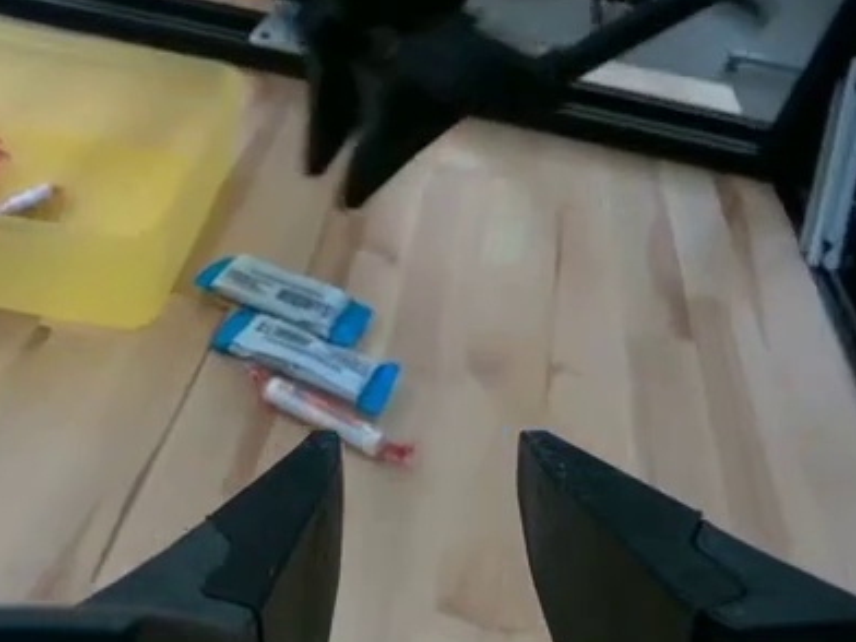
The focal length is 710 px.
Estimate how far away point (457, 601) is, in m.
0.285
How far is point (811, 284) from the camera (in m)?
0.476
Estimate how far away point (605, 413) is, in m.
0.368
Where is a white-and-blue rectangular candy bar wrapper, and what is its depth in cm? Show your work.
Location: (254, 337)
Edges: (218, 327), (390, 392)
Span in the image = √((390 - 218)² + (392 - 327)²) = 184 px
Physical span ≈ 9.6 cm
Depth = focal length × physical span / span in the image = 710 × 9.6 / 184 = 37.0 cm
